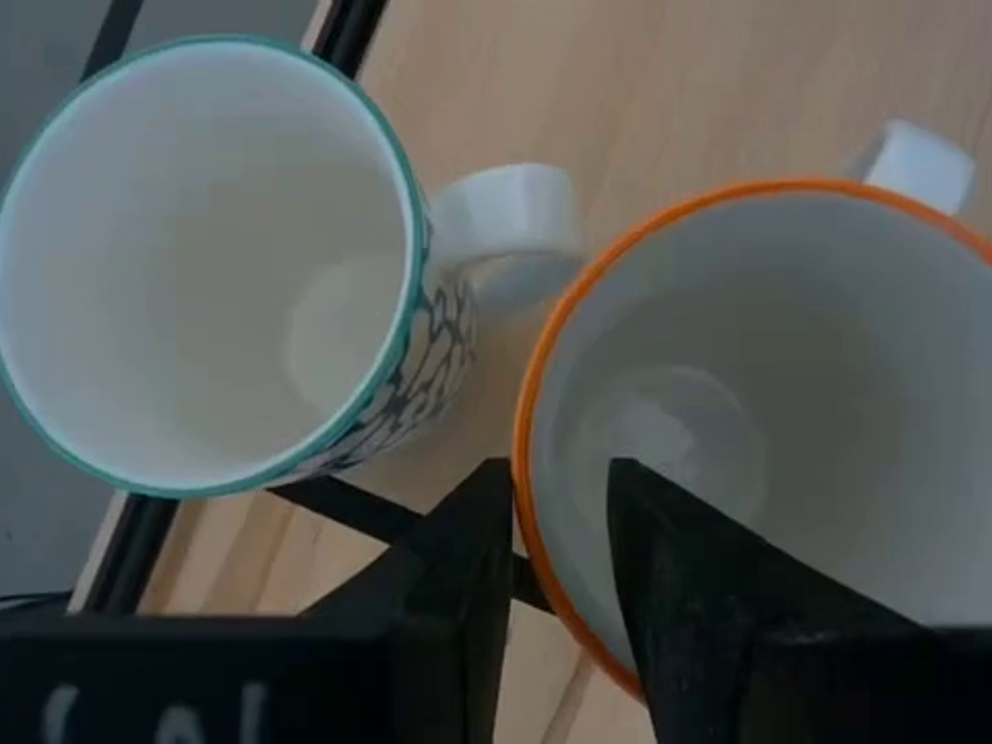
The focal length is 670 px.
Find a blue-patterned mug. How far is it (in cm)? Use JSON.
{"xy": [228, 166], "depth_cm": 13.1}
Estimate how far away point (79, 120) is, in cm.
12.3
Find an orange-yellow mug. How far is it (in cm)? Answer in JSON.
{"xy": [829, 271], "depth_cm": 11.6}
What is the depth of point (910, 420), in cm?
12.1
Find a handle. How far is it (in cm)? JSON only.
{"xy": [503, 215], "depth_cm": 11.8}
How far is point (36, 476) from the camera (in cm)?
129.3
